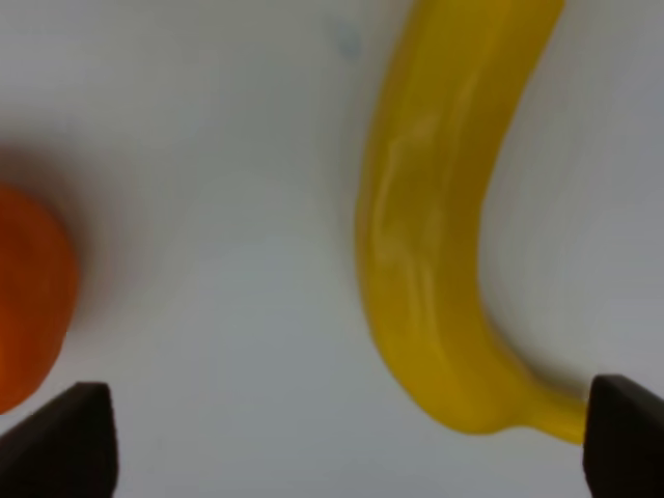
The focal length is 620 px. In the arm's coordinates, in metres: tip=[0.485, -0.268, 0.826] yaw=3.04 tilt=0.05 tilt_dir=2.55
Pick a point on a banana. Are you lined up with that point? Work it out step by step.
Banana: at (467, 56)
Going straight down, the gripper lands at: (329, 231)
Error right in the picture: about 0.037 m
Error up in the picture: about 0.056 m
Picture right, in the arm's axes = (cos(yaw), sin(yaw)) = (cos(3.04), sin(3.04)) = (-0.995, 0.101)
Picture up, in the arm's axes = (-sin(yaw), cos(yaw)) = (-0.101, -0.995)
Move = error right * picture right + error up * picture up = 0.037 * (-0.995, 0.101) + 0.056 * (-0.101, -0.995) = (-0.042, -0.052) m
Target = tip + move = (0.485, -0.268) + (-0.042, -0.052) = (0.443, -0.320) m
Distance to move = sqrt((-0.042)^2 + (-0.052)^2) = 0.067 m
Lined up (within 0.02 m)? 0.067 >= 0.02, so no
